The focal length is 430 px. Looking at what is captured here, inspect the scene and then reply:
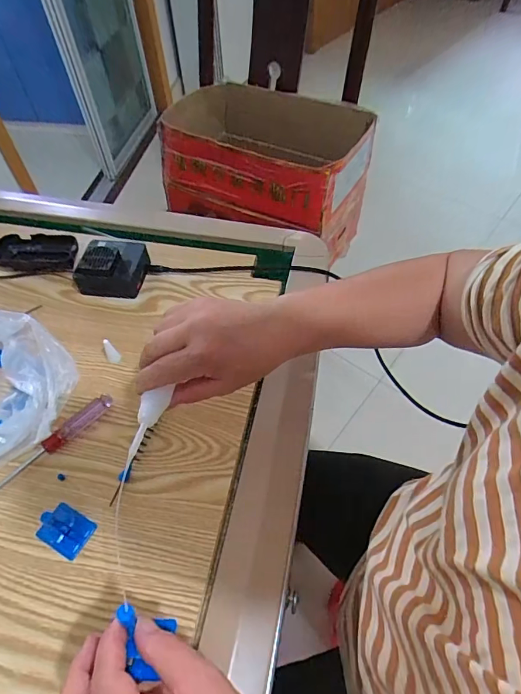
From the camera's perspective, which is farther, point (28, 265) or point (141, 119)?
point (141, 119)

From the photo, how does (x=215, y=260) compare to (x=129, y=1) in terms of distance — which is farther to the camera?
(x=129, y=1)

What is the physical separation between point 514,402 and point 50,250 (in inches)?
22.59

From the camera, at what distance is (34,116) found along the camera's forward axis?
2324 millimetres

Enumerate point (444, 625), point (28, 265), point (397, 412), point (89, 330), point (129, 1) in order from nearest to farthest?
1. point (444, 625)
2. point (89, 330)
3. point (28, 265)
4. point (397, 412)
5. point (129, 1)

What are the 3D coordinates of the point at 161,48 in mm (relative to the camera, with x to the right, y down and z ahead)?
(-483, -1460, 2113)

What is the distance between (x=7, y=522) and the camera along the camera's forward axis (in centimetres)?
39.8

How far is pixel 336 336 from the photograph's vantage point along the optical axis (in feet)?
1.255

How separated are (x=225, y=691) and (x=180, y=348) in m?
0.210

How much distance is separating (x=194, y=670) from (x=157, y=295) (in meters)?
0.416

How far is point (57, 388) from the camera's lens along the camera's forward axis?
18.12 inches

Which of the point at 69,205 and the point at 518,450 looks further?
the point at 69,205

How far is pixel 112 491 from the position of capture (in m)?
0.411

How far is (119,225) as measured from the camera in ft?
2.173

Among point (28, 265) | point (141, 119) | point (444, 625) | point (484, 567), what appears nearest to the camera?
point (484, 567)

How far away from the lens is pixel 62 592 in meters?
0.364

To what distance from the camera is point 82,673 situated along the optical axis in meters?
0.247

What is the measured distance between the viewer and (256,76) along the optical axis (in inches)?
54.49

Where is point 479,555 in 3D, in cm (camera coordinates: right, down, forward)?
(13.1, 12.4, 25.7)

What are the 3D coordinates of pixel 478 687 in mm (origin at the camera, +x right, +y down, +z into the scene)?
(113, 176, 223)

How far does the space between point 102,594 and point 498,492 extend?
31.8 cm

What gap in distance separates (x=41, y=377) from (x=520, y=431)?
0.433m

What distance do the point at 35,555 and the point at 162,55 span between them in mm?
2452
